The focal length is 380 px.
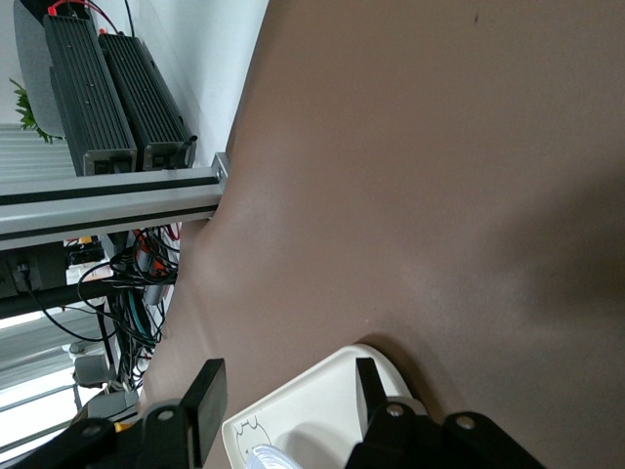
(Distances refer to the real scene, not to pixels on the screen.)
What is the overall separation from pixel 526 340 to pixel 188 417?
143mm

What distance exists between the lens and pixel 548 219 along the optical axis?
151mm

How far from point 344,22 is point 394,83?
55mm

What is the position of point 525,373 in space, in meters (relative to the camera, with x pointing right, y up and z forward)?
(0.095, -0.062, 0.169)

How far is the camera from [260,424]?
415 millimetres

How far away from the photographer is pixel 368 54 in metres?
0.21

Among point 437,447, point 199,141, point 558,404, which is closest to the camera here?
point 437,447

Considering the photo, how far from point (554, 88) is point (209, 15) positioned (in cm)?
33.2

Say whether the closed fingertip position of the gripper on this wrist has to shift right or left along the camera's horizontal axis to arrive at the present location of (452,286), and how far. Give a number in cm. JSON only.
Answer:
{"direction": "right", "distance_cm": 8.1}

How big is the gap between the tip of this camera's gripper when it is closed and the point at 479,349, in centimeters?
9.5

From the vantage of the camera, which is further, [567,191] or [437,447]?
[567,191]

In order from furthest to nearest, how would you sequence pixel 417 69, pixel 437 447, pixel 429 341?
pixel 429 341, pixel 417 69, pixel 437 447

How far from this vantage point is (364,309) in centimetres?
25.1

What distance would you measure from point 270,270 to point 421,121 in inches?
8.00

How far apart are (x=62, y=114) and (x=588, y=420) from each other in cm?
54.7

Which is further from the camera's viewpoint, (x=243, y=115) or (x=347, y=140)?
(x=243, y=115)

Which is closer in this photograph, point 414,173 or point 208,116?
point 414,173

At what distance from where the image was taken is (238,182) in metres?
0.37

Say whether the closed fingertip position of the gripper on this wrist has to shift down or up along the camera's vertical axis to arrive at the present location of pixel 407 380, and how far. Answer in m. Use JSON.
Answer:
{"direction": "down", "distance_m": 0.029}

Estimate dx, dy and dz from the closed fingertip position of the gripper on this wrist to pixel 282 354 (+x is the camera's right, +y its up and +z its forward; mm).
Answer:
(-19, -51, 190)

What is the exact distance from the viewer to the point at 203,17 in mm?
374

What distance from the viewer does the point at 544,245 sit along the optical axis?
0.506 ft

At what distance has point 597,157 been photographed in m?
0.14

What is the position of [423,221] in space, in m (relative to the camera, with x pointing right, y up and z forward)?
(0.057, 0.008, 0.201)

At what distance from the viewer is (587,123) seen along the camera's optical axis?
0.14 metres

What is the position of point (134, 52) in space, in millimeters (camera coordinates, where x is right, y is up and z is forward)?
(-256, 260, 530)

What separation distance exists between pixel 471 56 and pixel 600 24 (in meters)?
0.05
